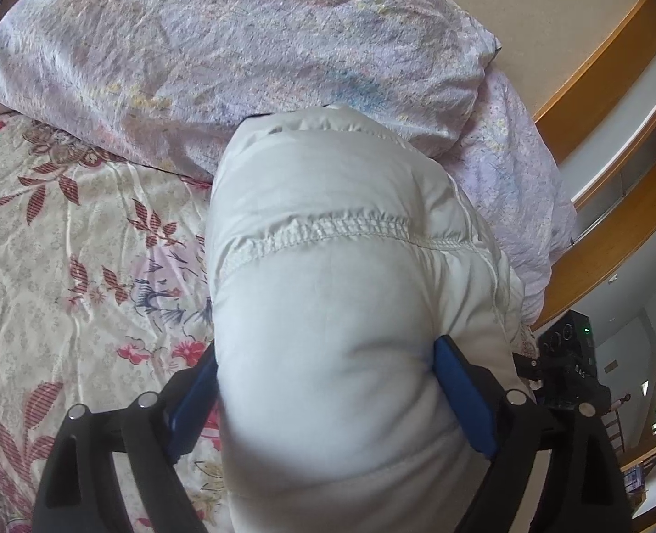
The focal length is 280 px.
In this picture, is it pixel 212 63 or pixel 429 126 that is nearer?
pixel 212 63

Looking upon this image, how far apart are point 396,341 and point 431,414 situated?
0.030m

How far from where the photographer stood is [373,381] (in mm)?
82

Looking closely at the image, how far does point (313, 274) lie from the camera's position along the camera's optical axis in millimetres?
94

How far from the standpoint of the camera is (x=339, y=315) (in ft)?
0.291

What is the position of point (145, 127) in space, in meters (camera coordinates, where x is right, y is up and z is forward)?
(-0.148, 0.112, 0.171)

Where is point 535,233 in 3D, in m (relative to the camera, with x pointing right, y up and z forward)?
(0.360, 0.057, 0.392)

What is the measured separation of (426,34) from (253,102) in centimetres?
19.9

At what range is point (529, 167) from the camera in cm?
34.7

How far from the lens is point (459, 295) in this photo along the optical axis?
122mm

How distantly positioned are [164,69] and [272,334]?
0.759 feet

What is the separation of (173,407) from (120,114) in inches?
8.68

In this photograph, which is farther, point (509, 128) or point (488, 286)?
point (509, 128)

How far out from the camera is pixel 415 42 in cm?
21.0

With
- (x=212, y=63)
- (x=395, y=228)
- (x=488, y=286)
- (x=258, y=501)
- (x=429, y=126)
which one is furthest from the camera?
(x=429, y=126)

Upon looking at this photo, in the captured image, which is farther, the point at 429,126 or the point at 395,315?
the point at 429,126

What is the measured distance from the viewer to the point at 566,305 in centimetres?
116.1

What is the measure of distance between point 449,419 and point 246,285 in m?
0.090

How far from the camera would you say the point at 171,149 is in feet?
0.648

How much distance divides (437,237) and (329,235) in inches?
2.46

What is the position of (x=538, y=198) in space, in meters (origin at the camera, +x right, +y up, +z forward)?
(0.356, 0.116, 0.369)

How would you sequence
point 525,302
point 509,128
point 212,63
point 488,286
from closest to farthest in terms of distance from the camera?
point 488,286
point 212,63
point 509,128
point 525,302

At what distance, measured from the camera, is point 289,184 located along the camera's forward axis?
10.7cm
